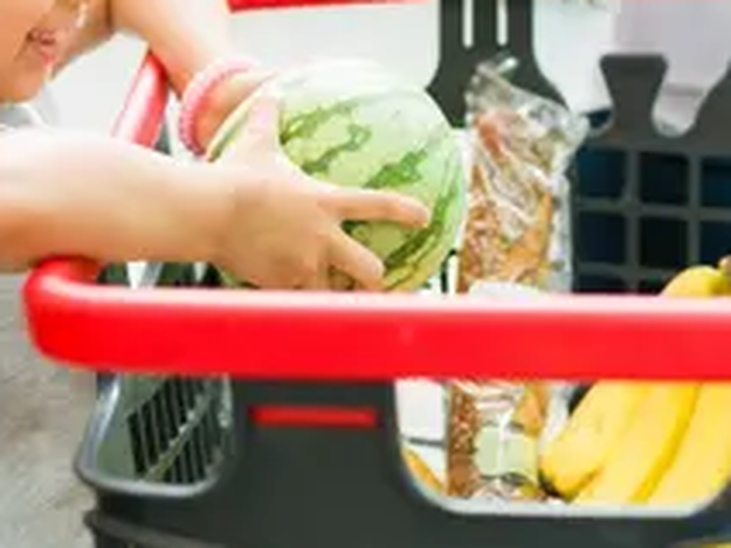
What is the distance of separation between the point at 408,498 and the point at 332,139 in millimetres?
366

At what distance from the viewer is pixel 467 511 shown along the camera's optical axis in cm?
75

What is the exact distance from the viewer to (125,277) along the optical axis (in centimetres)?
106

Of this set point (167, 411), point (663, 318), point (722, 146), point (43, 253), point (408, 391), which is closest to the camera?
point (663, 318)

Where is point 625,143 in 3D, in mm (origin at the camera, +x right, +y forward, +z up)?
(179, 1381, 90)

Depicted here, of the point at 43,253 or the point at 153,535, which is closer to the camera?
the point at 153,535

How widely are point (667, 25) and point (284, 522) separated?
1.17 meters

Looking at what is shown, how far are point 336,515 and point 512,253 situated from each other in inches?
21.9

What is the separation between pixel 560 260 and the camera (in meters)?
1.36

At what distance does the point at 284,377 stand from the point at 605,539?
132 mm

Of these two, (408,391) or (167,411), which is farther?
(408,391)

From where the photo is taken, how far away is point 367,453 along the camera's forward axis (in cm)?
76

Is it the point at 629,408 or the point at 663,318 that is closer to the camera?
the point at 663,318

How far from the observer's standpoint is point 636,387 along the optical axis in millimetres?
1205

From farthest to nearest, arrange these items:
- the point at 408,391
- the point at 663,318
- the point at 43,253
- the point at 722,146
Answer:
the point at 408,391 > the point at 722,146 > the point at 43,253 > the point at 663,318

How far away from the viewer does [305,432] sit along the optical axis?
2.51 ft

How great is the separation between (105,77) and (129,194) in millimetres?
5627

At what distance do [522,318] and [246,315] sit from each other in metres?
0.10

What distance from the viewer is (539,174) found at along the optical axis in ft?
4.31

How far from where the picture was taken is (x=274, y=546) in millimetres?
779

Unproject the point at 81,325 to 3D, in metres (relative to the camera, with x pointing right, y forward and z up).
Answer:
(-0.11, 0.77, -0.02)

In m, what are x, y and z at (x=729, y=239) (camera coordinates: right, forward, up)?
(0.33, 1.80, 0.03)

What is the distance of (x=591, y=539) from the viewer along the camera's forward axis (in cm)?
75
